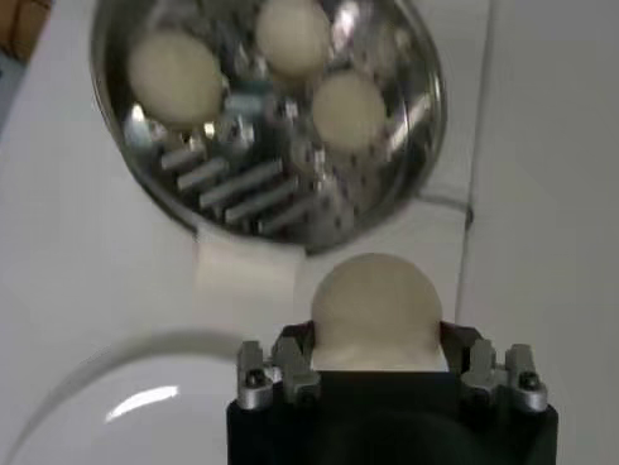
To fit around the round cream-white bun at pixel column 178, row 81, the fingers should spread 7.7 cm.
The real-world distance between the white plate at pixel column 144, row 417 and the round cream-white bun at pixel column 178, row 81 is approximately 34.6 cm.
